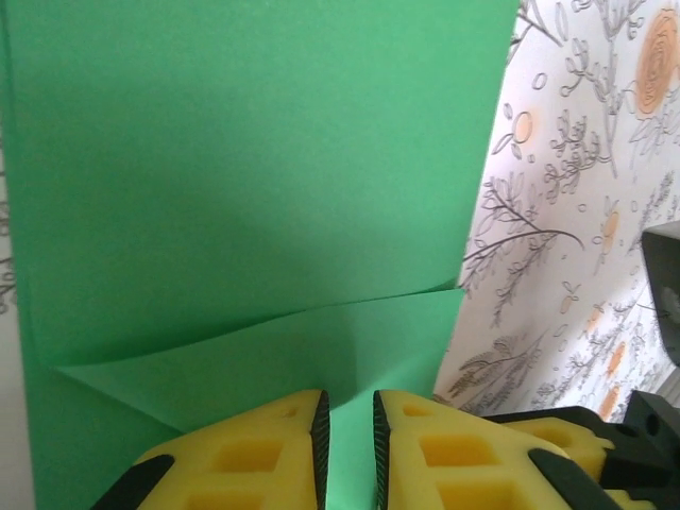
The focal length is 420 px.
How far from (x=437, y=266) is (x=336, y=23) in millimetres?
62

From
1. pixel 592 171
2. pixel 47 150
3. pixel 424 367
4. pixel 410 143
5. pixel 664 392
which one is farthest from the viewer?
pixel 664 392

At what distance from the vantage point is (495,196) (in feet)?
0.39

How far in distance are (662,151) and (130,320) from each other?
0.24m

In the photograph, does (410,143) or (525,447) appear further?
(410,143)

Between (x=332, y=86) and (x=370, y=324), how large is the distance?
5.2 cm

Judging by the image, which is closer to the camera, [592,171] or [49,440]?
[49,440]

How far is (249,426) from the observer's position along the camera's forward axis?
0.07 meters

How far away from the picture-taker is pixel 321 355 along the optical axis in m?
0.09

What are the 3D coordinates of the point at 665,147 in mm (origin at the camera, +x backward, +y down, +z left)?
(-198, -52, -155)

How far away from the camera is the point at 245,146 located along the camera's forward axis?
0.222ft

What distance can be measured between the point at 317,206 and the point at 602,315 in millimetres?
191

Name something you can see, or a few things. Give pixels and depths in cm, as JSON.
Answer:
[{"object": "sheet", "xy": [256, 159], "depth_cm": 6.9}]

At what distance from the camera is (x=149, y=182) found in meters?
0.06

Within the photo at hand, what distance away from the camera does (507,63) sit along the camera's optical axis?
10.6 centimetres

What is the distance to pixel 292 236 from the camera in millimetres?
78

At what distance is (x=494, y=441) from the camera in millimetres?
66

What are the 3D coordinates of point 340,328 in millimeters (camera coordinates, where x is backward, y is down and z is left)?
(-91, 16, 1)
